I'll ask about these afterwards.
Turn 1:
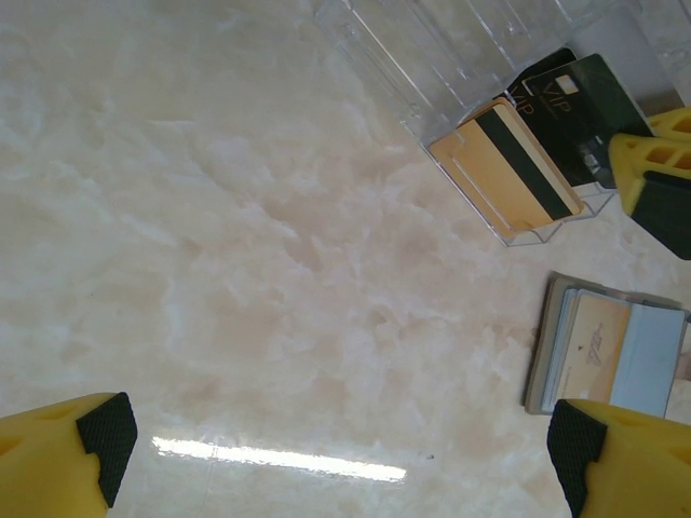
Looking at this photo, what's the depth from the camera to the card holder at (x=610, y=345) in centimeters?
33.2 cm
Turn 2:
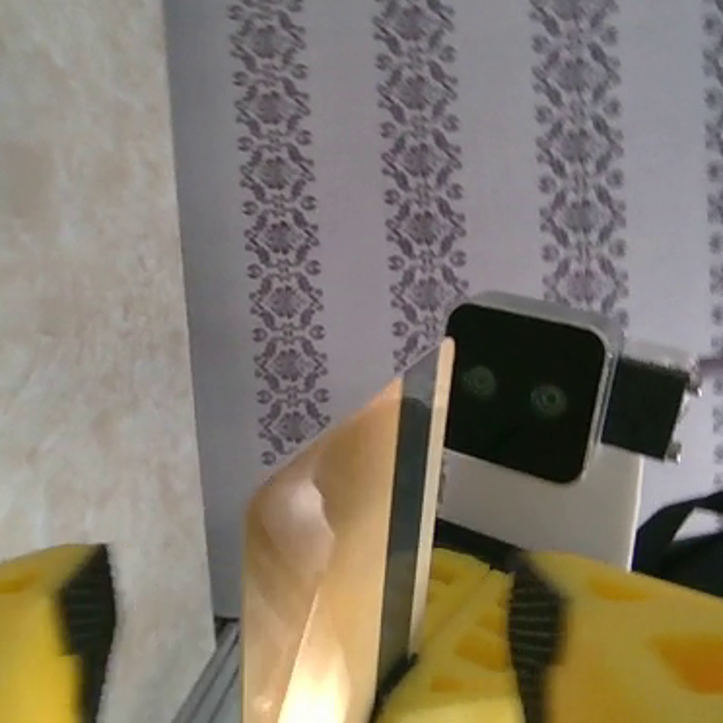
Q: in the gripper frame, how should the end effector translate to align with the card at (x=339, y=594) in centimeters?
right 0.3 cm / down 0.5 cm
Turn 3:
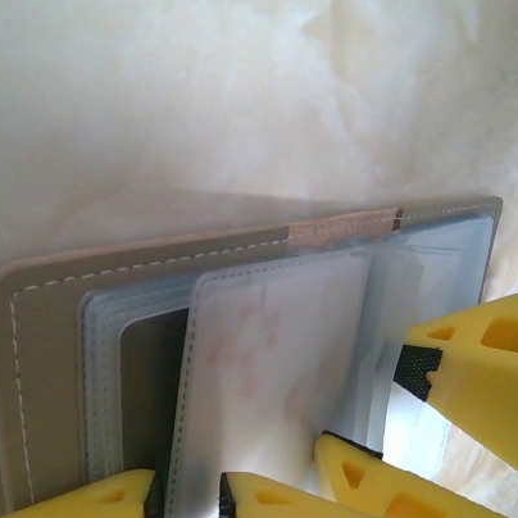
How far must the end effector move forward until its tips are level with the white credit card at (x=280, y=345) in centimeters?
2.4 cm
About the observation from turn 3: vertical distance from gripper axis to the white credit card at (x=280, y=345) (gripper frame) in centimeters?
up 1.8 cm
